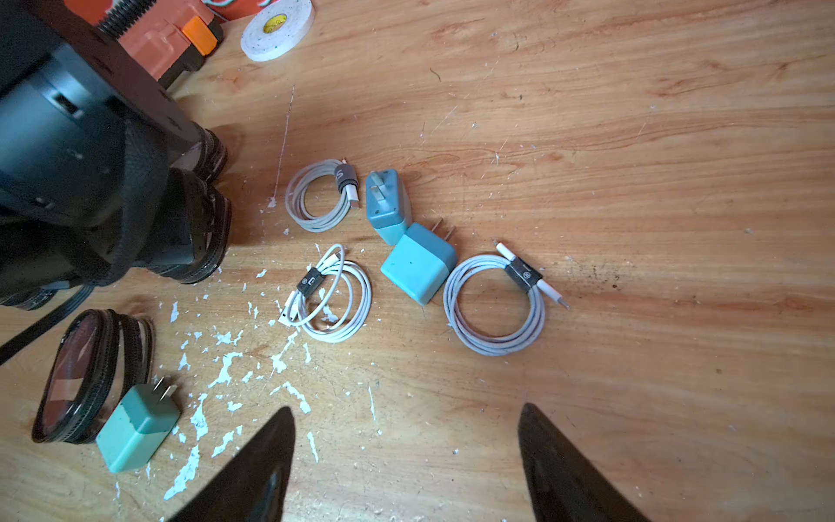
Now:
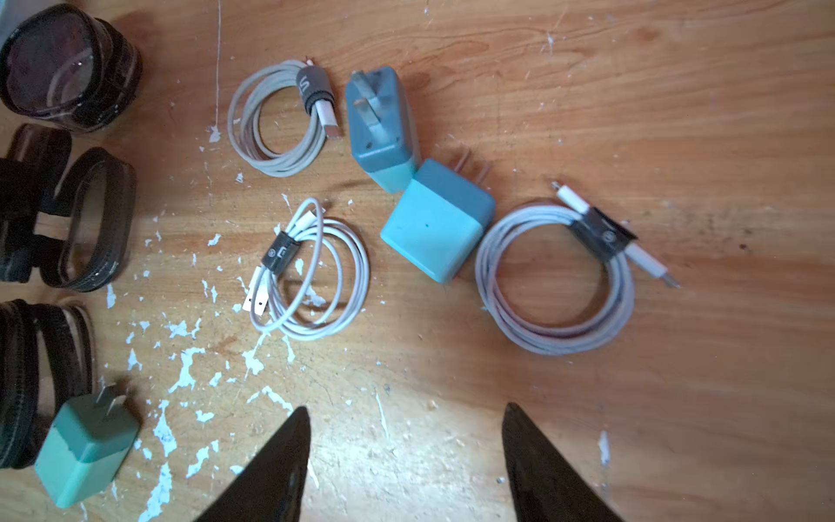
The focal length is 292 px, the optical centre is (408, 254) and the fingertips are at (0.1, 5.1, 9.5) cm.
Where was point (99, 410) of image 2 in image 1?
[155, 396]
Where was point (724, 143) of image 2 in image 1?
[601, 222]
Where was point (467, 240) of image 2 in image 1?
[437, 275]
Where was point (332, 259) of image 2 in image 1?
[346, 288]
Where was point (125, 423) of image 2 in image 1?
[172, 408]
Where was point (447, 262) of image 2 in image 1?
[423, 289]
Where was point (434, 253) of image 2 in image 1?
[414, 282]
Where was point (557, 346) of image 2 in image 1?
[494, 348]
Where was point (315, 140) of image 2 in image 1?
[343, 209]
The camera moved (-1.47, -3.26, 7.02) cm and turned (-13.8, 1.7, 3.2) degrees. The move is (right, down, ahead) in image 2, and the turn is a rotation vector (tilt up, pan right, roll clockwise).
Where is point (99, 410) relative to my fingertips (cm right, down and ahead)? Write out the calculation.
Same point in image 1: (155, 396)
Lens distortion: small
With the camera's turn undone = (155, 396) rotated by (13.8, -1.7, -3.2) degrees = (168, 332)
Disparity in y = 332 - 410 = -78 px
Pixels from centre = 332 - 254 = 78 px
Depth = (focal length × move down - pixels from centre × move ahead) / disparity = (292 × (-3.26) - 78 × 7.02) / (-78) = (-951.92 - 547.56) / (-78) = -1499.48 / (-78) = 19.2 cm
Right of the camera ≈ -20.3 cm
Down from the camera ≈ 9.6 cm
Offset = (right, down, depth) - fingertips = (-20.3, 9.6, 19.2) - (0.1, 5.1, 9.5) = (-20.4, 4.5, 9.7) cm
Is that point where the fingertips would close? no
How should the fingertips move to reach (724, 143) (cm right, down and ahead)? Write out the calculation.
Same point in image 1: (601, 222)
Lens distortion: small
With the camera's turn undone = (601, 222) rotated by (13.8, -1.7, -3.2) degrees = (596, 138)
Disparity in x = 596 - 724 = -128 px
Pixels from centre = 596 - 408 = 188 px
Depth = (focal length × move right - pixels from centre × move ahead) / disparity = (292 × (-1.47) - 188 × 7.02) / (-128) = (-429.24 - 1319.76) / (-128) = -1749 / (-128) = 13.7 cm
Right of the camera ≈ 14.9 cm
Down from the camera ≈ -4.9 cm
Offset = (right, down, depth) - fingertips = (14.9, -4.9, 13.7) - (0.1, 5.1, 9.5) = (14.8, -10.0, 4.2) cm
Is that point where the fingertips would close? no
